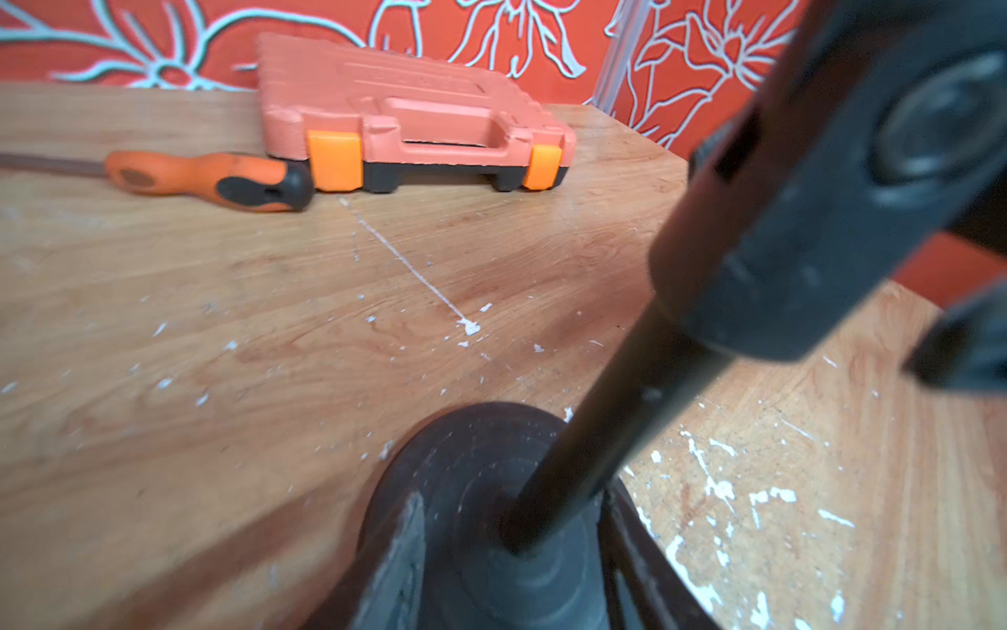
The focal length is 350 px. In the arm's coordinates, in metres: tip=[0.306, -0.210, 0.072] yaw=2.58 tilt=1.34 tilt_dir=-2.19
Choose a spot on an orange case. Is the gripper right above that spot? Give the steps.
Orange case: at (413, 114)
Spot straight below the gripper: (509, 504)
Error right in the picture ~ -0.082 m
Error up in the picture ~ 0.282 m
Picture right, in the arm's axes = (cos(yaw), sin(yaw)) = (cos(2.58), sin(2.58)) = (-0.846, 0.533)
Picture up, in the arm's axes = (-sin(yaw), cos(yaw)) = (-0.533, -0.846)
Move = error right * picture right + error up * picture up = -0.082 * (-0.846, 0.533) + 0.282 * (-0.533, -0.846) = (-0.081, -0.282) m
New position = tip + move = (0.306, -0.210) + (-0.081, -0.282) = (0.225, -0.492) m
Distance to move = sqrt((-0.081)**2 + (-0.282)**2) = 0.293 m
Lined up (within 0.02 m)? 0.293 >= 0.02, so no
